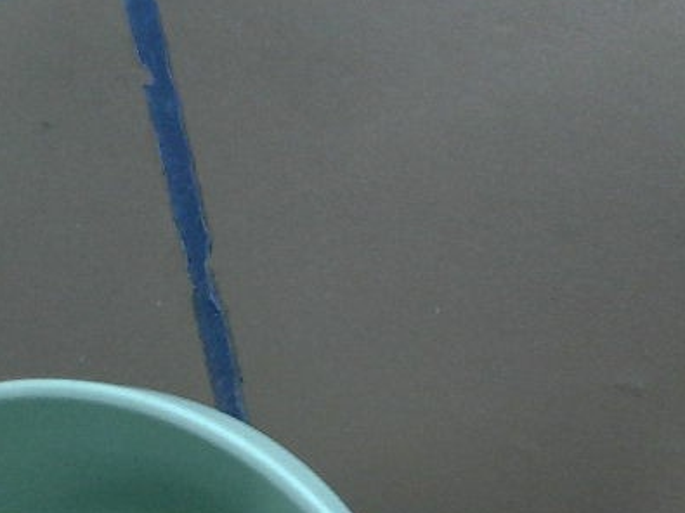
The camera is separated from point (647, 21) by 21.2 centimetres.
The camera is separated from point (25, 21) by 25.1 centimetres.
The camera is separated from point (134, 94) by 24.1 centimetres.
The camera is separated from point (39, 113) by 24.7 centimetres.
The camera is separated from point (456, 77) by 22.1 centimetres.
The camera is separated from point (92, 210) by 24.1 centimetres.
